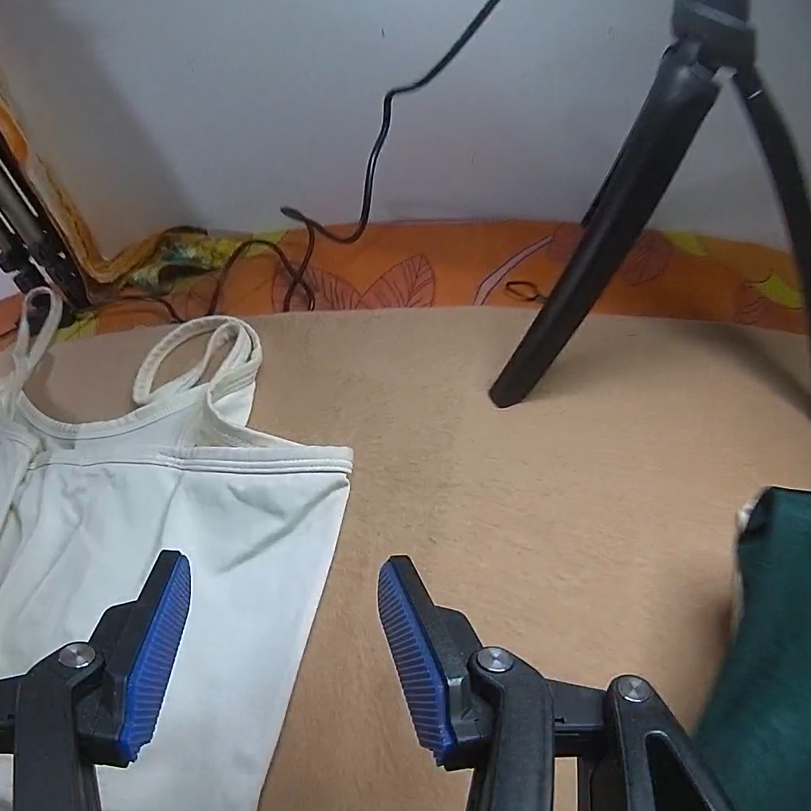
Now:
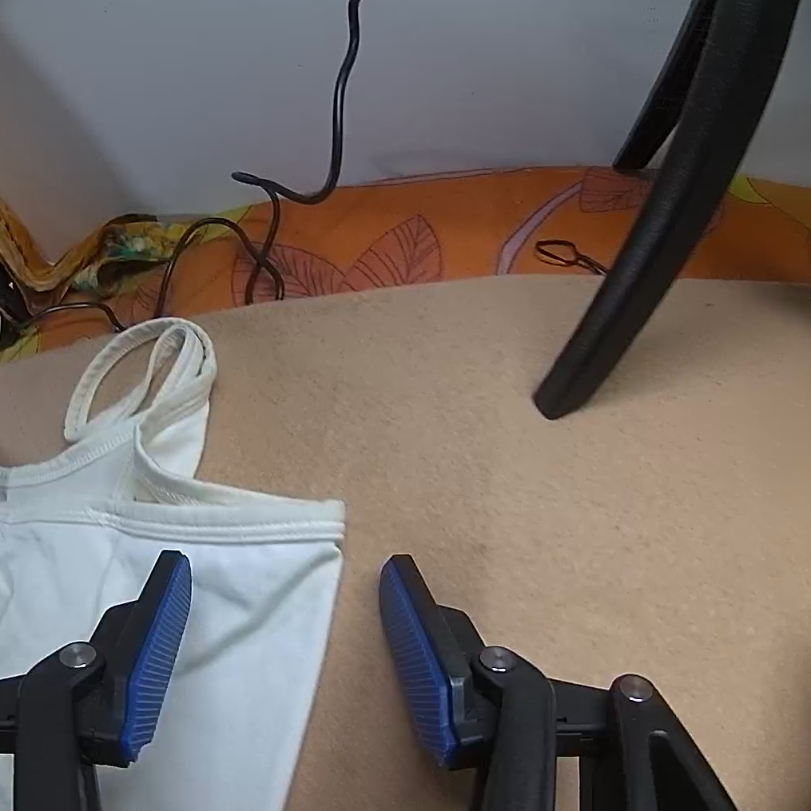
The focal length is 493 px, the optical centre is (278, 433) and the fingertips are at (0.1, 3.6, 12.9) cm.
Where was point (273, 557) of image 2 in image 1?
[304, 481]
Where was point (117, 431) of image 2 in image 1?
[180, 397]
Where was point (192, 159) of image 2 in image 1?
[249, 192]
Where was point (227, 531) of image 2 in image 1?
[271, 464]
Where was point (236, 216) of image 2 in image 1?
[275, 238]
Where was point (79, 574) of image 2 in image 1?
[148, 501]
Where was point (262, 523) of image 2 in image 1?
[297, 459]
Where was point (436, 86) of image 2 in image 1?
[445, 154]
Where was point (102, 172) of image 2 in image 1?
[167, 188]
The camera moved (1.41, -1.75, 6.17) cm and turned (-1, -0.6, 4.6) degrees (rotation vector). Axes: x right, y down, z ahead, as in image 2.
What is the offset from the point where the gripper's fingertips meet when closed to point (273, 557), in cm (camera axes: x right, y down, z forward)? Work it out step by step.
Same point in image 1: (304, 481)
Lens distortion: small
Corrected for the turn = (304, 481) rotated by (1, 0.6, -4.6) degrees = (313, 470)
Disparity in y = 470 - 557 = -87 px
Pixels from centre = 470 - 433 = 37 px
Depth = (focal length * move down - pixels from centre * move ahead) / disparity = (493 * (-1.75) - 37 * 6.17) / (-87) = (-862.75 - 228.29) / (-87) = -1091.04 / (-87) = 12.5 cm
Right of the camera = (x - centre x) * depth / focal length = (273 - 278) * 12.5 / 493 = -0.1 cm
Down from the camera = (y - centre y) * depth / focal length = (557 - 433) * 12.5 / 493 = 3.1 cm
From the fingertips = (right, down, depth) - fingertips = (-0.1, 3.1, 12.5) - (0.1, 3.6, 12.9) = (-0.2, -0.5, -0.4) cm
Between the fingers? yes
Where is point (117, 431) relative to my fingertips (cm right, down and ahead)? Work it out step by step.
Same point in image 1: (180, 397)
Lens distortion: too large to triangulate
Depth by eye ~ 18.4 cm
Right of the camera ~ -6.3 cm
Down from the camera ~ -0.1 cm
From the fingertips = (right, down, depth) - fingertips = (-6.3, -0.1, 18.4) - (0.1, 3.6, 12.9) = (-6.4, -3.7, 5.5) cm
Between the fingers? no
